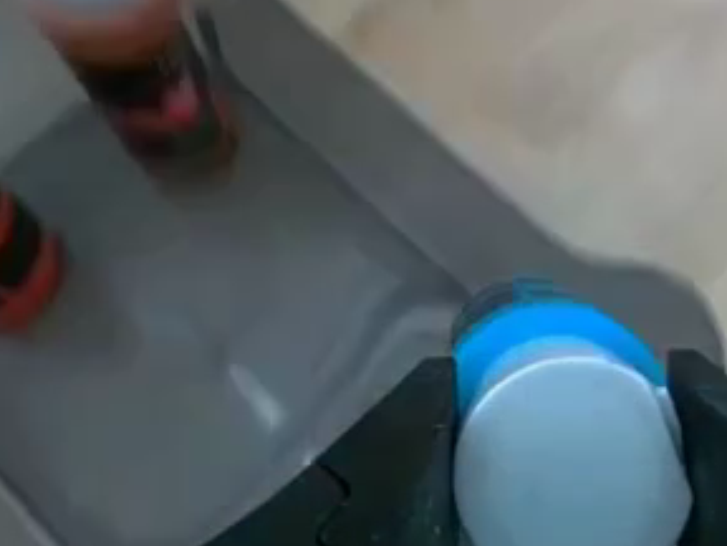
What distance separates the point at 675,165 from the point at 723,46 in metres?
0.049

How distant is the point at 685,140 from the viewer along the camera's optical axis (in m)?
0.247

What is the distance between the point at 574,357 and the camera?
0.308ft

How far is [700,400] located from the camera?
85mm

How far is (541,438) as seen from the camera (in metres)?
0.094

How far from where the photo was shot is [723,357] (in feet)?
0.740

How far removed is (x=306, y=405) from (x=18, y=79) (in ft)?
0.443

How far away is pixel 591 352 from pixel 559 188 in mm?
155

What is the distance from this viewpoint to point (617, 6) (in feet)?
0.865

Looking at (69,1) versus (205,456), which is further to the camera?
(205,456)

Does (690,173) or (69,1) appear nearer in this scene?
(69,1)

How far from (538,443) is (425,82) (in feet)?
0.600

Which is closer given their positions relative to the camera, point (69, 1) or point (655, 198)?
point (69, 1)

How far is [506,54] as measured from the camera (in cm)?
26.0

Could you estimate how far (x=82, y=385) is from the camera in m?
0.233

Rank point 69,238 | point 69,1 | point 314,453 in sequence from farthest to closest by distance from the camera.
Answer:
1. point 69,238
2. point 314,453
3. point 69,1

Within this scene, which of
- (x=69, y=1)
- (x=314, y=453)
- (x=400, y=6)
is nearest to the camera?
(x=69, y=1)

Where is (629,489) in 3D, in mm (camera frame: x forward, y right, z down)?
(92, 31, 25)

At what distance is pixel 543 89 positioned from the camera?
25.5 cm

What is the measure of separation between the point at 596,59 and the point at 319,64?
0.090 meters

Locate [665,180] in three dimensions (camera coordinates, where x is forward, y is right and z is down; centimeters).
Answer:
(24.3, 9.4, -2.9)

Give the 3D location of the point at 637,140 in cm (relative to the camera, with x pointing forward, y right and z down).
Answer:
(24.8, 8.7, -4.2)

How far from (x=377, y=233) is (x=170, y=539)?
0.322 feet
